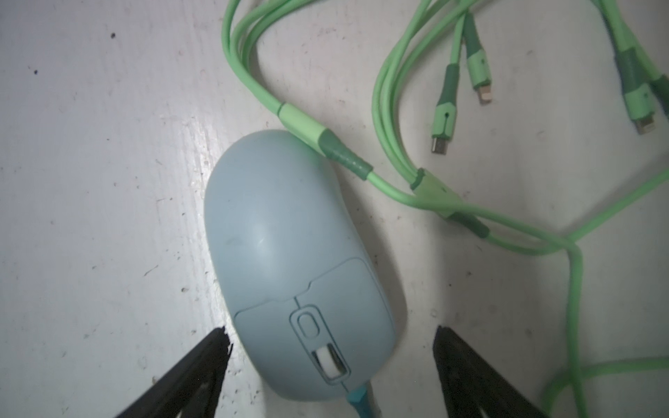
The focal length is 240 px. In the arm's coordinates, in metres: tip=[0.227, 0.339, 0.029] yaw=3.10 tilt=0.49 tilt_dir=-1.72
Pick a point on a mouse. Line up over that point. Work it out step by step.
Mouse: at (305, 298)
Going straight down, the gripper lands at: (334, 340)
Error right in the image ≈ -0.010 m
Error up in the image ≈ 0.022 m
Image right, in the arm's axes = (cos(yaw), sin(yaw)) = (cos(3.10), sin(3.10)) = (-0.999, 0.042)
Image up, in the arm's axes = (-sin(yaw), cos(yaw)) = (-0.042, -0.999)
Move = error right × image right + error up × image up = -0.010 × (-0.999, 0.042) + 0.022 × (-0.042, -0.999) = (0.009, -0.022) m
Goal = tip + move = (0.227, 0.339) + (0.009, -0.022) = (0.236, 0.317) m
Length of the move = √(0.009² + (-0.022)²) = 0.024 m
Lined up before moving (within 0.02 m)? 0.024 ≥ 0.02, so no
